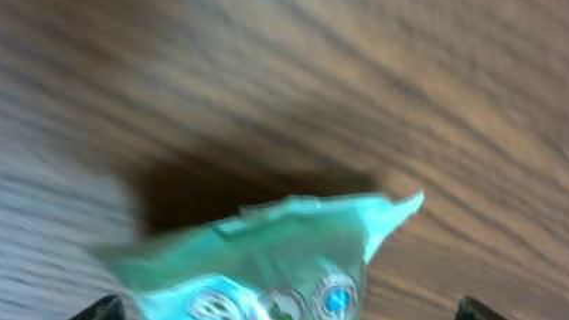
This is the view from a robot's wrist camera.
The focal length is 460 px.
How much further from the camera does the spot at [370, 130] appear to be than the spot at [310, 204]?
Answer:
The gap is 0.021m.
How much further from the camera does the spot at [435, 310] appear to be than the spot at [370, 108]?
Answer:
The gap is 0.044m.
Give me the direct distance from the spot at [370, 108] to the spot at [310, 204].
Answer:
That's roughly 0.037m.
